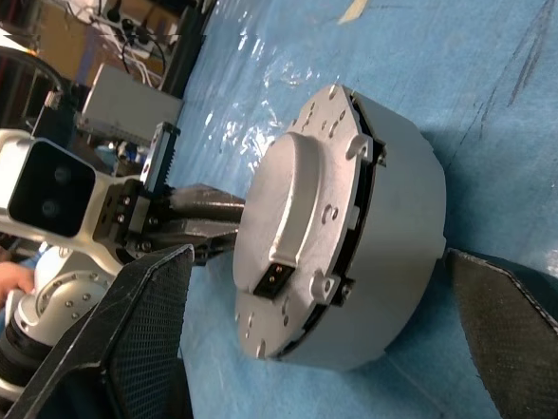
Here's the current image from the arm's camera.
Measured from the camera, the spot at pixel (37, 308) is 262 millimeters away.
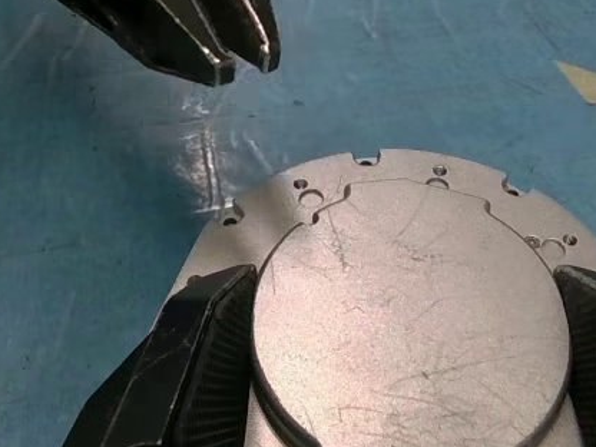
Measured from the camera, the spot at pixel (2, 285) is 160 millimeters away.
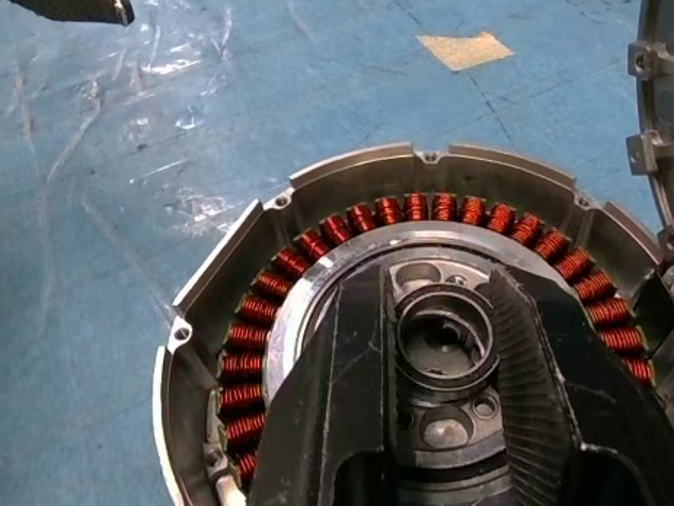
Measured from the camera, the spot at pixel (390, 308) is 84 millimeters away.
